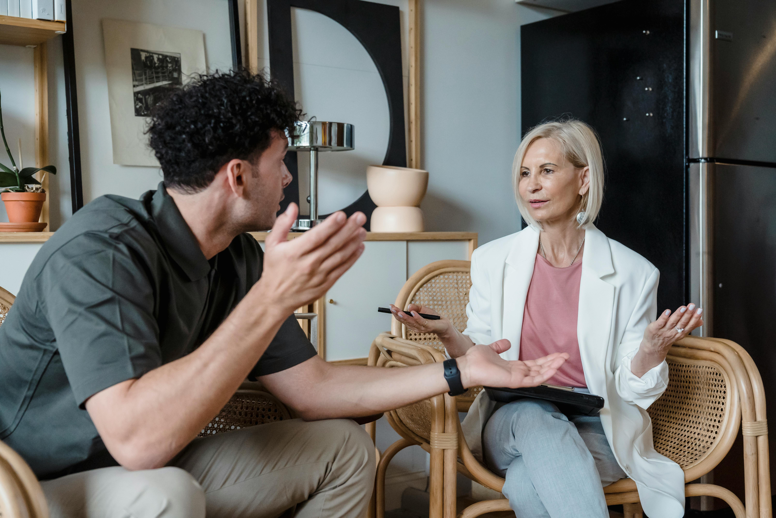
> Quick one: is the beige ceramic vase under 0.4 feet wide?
no
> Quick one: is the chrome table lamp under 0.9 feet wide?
yes
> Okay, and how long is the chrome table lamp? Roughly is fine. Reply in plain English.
The overall length of the chrome table lamp works out to 1 foot.
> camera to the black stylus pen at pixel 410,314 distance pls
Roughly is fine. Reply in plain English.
In this image, the depth of the black stylus pen at pixel 410,314 is roughly 7 feet.
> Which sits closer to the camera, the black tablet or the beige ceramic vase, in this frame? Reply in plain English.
Of the two, the black tablet and the beige ceramic vase, the one nearest the camera is the black tablet.
